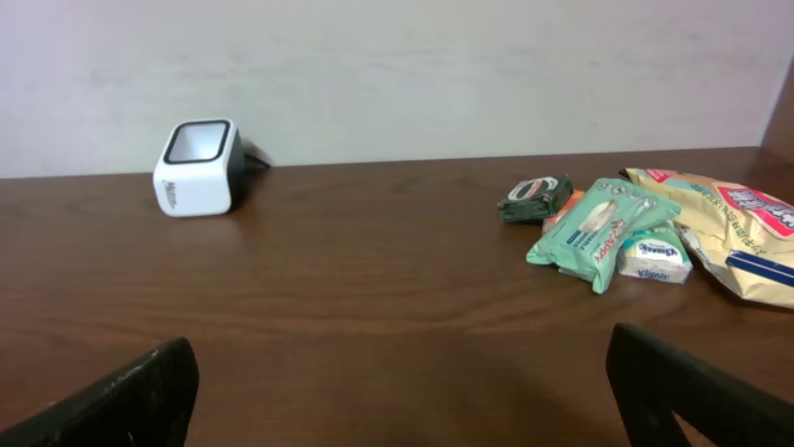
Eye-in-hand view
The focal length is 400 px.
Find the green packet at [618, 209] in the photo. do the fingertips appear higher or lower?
Lower
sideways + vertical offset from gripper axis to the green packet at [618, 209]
Right by 20.3 centimetres; down by 6.9 centimetres
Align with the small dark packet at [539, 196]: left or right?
Right
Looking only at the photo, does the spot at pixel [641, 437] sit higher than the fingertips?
No
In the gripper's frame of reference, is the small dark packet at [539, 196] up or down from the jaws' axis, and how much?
Down by 8.1 centimetres
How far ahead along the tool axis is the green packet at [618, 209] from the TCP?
Around 26.5 centimetres
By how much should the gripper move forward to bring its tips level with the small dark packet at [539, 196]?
Around 32.6 centimetres
